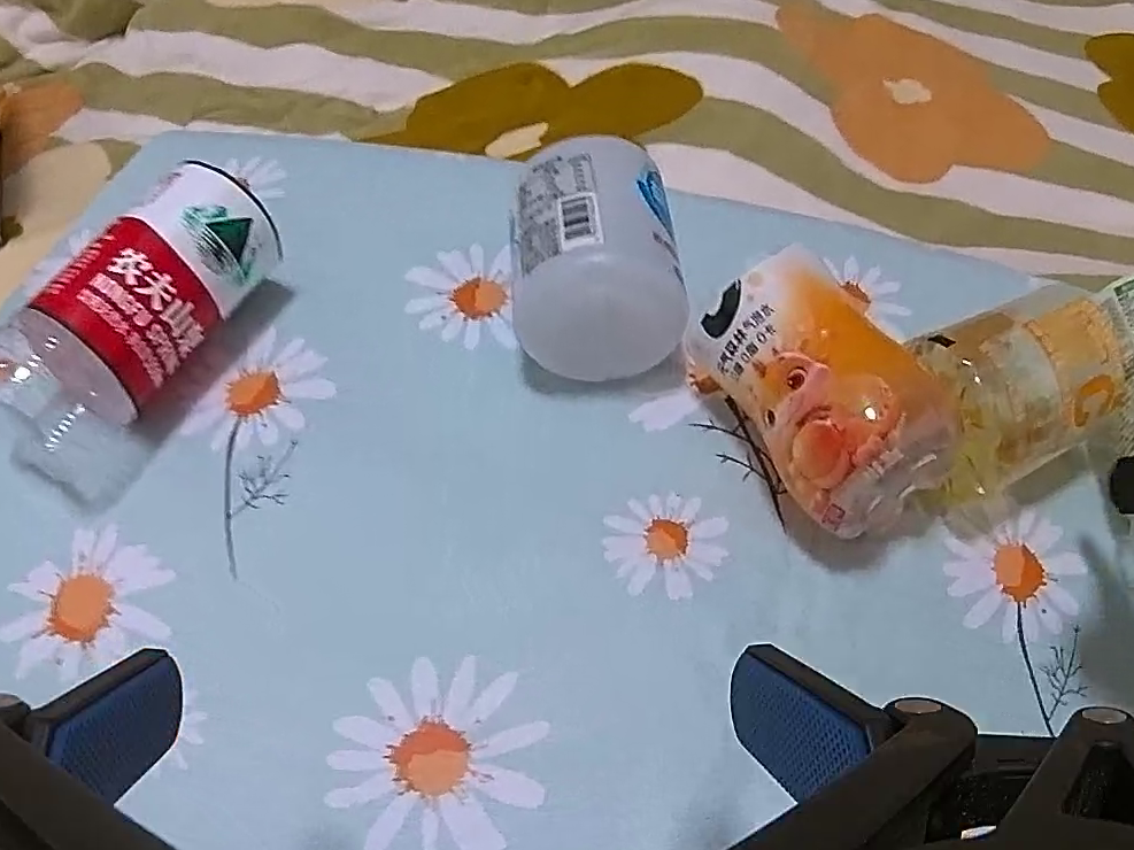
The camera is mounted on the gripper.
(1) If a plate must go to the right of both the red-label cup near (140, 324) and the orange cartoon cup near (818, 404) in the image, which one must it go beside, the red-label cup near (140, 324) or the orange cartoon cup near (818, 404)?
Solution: The orange cartoon cup.
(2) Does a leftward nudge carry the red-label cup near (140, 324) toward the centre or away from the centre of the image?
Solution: Away from the centre.
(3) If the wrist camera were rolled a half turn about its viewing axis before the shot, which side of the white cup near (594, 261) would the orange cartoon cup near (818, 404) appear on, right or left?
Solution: Left.
